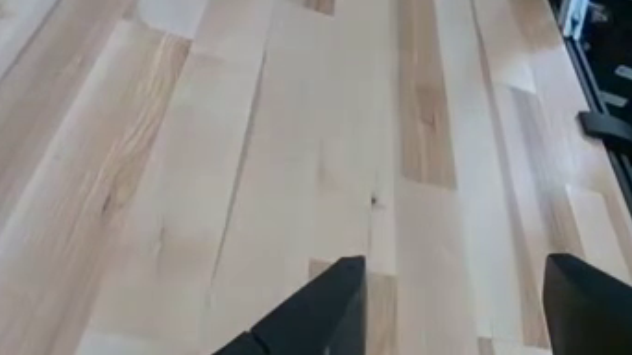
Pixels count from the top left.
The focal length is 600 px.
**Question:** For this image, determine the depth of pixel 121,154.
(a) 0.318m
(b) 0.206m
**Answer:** a

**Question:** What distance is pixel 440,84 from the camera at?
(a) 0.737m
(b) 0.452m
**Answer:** b

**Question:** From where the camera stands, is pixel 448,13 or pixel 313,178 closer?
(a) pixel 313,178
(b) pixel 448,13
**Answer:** a

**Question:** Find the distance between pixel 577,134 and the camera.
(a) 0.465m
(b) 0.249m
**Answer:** a

